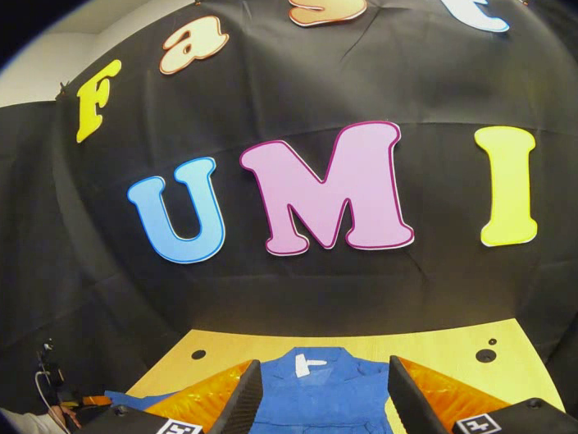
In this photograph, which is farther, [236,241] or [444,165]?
[236,241]

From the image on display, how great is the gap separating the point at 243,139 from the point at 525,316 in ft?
3.211

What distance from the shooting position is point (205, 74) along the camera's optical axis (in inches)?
23.73

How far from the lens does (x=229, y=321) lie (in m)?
0.728

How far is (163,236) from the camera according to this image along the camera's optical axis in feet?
2.287

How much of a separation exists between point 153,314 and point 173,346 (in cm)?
15.1

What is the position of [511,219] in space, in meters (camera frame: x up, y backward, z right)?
(0.016, -0.457, 0.518)

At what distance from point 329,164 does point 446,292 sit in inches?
18.34

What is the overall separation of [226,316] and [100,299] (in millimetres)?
478

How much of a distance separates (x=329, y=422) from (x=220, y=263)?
1.736ft

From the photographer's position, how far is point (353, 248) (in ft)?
1.987

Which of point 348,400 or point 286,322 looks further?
point 286,322

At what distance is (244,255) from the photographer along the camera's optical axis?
0.697 meters

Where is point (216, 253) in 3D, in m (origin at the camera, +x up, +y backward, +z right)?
(-0.111, -0.703, -0.202)

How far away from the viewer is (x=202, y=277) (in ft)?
2.346

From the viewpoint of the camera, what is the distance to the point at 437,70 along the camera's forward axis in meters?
0.425

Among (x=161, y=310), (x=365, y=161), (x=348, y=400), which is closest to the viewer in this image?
(x=348, y=400)

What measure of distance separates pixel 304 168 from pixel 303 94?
0.650 ft

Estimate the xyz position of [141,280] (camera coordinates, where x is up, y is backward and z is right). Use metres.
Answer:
(-0.206, -0.707, -0.470)

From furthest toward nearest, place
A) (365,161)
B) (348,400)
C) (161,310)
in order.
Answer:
(161,310), (365,161), (348,400)

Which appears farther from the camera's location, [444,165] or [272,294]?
[272,294]

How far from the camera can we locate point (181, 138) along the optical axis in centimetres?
67.0

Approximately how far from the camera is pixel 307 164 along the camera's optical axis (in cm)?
56.7
